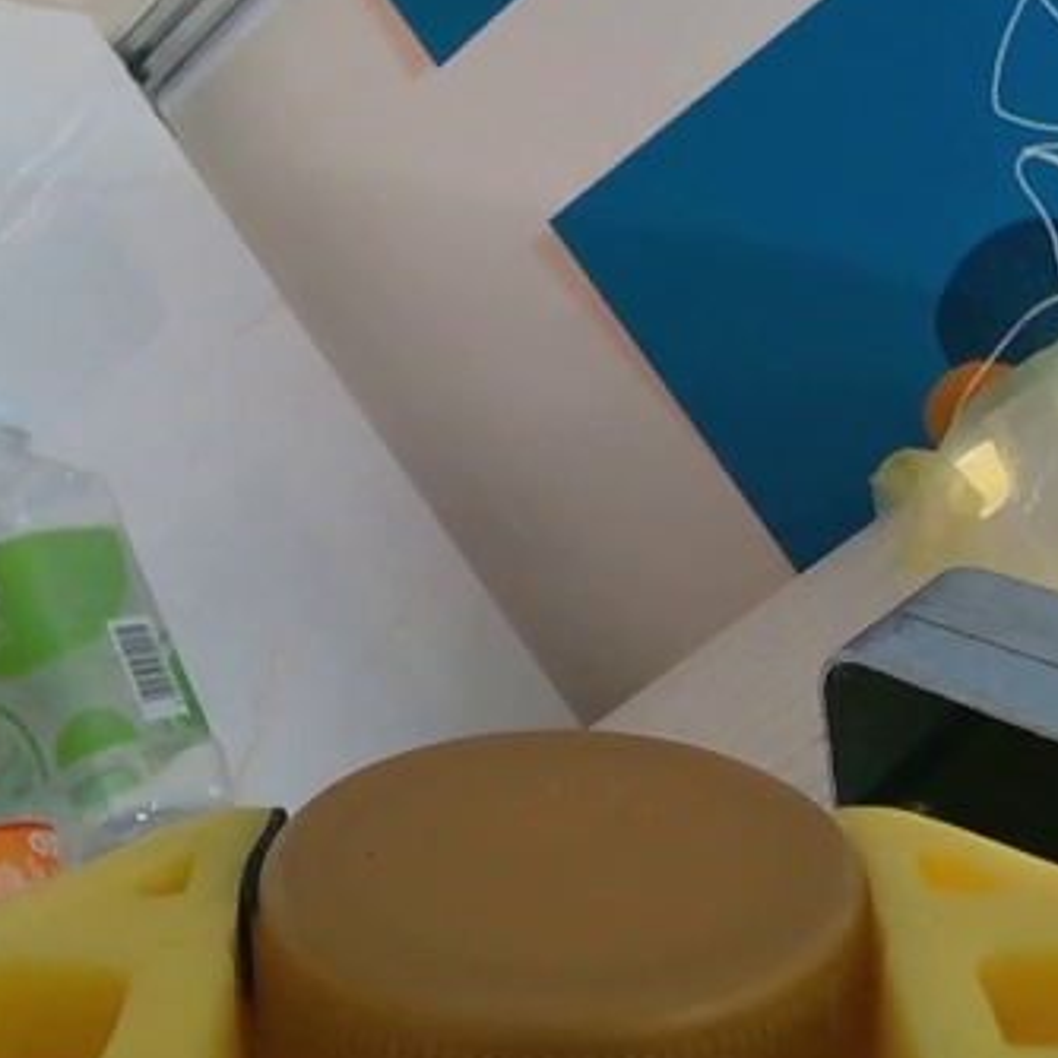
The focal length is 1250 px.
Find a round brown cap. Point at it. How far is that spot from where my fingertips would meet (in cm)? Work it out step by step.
Where the fingertips would meet: at (561, 882), depth ≈ 9.4 cm
Round brown cap: at (555, 958), depth ≈ 7.2 cm
Forward = object depth − fingertip depth = 7.2 − 9.4 = -2.2 cm
Right of the fingertips ≈ -0.1 cm
Down from the fingertips ≈ -0.4 cm
Distance = √(forward² + right² + down²) = √((-2.2)² + (-0.1)² + (-0.4)²) = 2.2 cm
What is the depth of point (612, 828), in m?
0.085
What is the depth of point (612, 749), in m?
0.095
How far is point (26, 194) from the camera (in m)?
0.566
